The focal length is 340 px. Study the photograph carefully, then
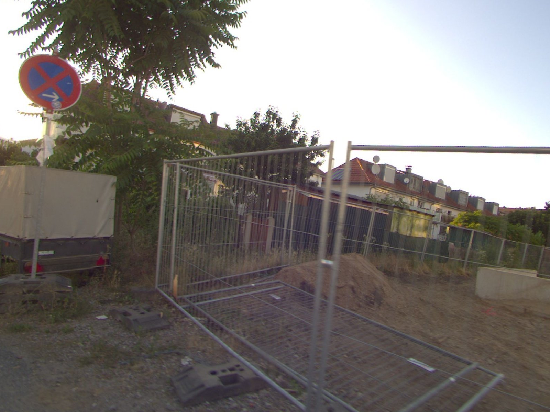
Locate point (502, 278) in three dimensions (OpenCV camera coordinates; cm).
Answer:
(554, 170, 791)

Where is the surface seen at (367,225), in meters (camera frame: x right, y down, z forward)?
(3.43, 0.70, 12.32)

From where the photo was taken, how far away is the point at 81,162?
19.8 ft

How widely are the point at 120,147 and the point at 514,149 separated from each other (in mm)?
6089

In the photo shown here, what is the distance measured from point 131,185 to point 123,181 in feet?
0.85

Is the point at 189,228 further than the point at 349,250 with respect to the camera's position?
No

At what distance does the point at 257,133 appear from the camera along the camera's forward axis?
1299cm

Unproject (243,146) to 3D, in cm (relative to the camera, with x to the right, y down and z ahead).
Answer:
(-110, -201, 1217)

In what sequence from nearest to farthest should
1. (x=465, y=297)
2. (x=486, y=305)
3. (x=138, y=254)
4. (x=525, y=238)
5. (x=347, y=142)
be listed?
(x=347, y=142) < (x=138, y=254) < (x=486, y=305) < (x=465, y=297) < (x=525, y=238)

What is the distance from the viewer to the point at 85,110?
656 cm

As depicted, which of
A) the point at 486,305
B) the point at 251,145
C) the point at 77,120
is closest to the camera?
the point at 77,120

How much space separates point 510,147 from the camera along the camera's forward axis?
1.66 metres

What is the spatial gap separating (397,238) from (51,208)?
12.1m

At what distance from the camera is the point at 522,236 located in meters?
20.3

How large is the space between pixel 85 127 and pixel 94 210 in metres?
1.51

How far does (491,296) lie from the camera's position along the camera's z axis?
8.06 metres

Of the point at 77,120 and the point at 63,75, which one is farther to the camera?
the point at 77,120

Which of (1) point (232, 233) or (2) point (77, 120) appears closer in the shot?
(2) point (77, 120)

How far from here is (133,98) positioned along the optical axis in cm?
559

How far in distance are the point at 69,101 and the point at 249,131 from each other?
8615mm

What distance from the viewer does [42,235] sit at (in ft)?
14.8

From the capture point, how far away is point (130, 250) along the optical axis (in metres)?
6.13

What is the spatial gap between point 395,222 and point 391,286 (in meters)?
6.63
